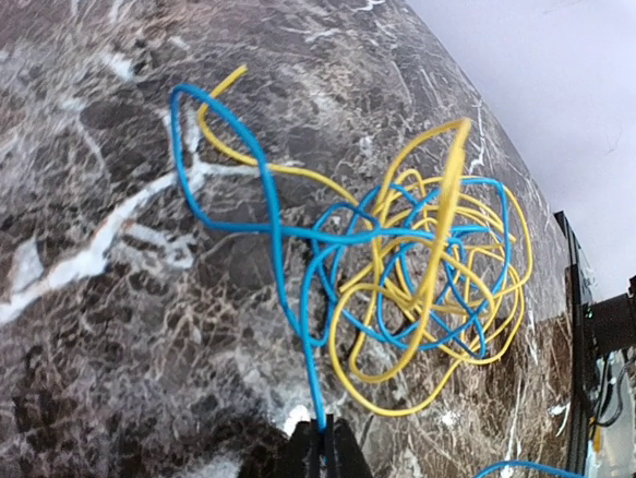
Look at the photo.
<question>From this vantage point, how far off is the black rail seen at (576, 334)?
Options: 544 mm | 330 mm</question>
<answer>330 mm</answer>
<question>How far back from the lens is the surface at (550, 252)?
Options: 356 mm | 253 mm</question>
<answer>356 mm</answer>
<question>Need the farther of the surface at (627, 325) and the surface at (262, 464) from the camera.
Options: the surface at (262, 464) | the surface at (627, 325)</question>
<answer>the surface at (627, 325)</answer>
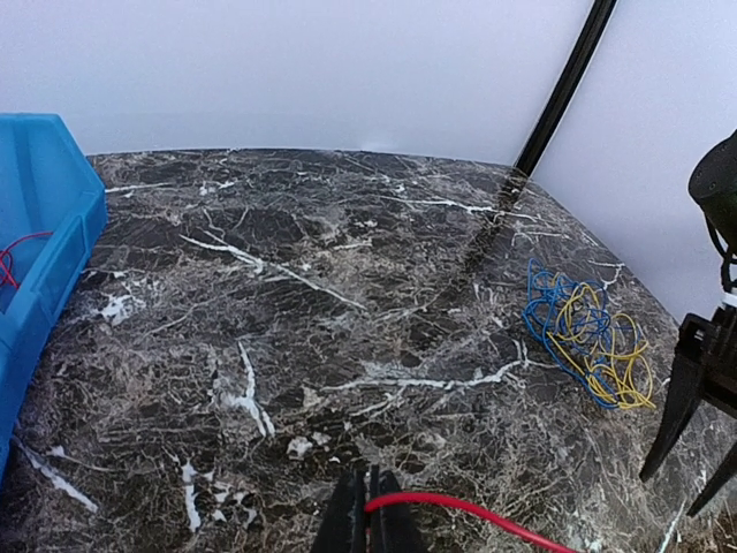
<question>From this vantage point, how far off is the surface at (647, 136)?
Options: 822 mm | 373 mm | 1220 mm | 554 mm</question>
<answer>554 mm</answer>
<question>How far back from the lens is the surface at (659, 521)?
Options: 689 mm | 222 mm | 472 mm | 324 mm</question>
<answer>222 mm</answer>
<question>Need the farther of the surface at (379, 358) and the surface at (420, 459) from the camera.
Options: the surface at (379, 358) | the surface at (420, 459)</question>
<answer>the surface at (379, 358)</answer>
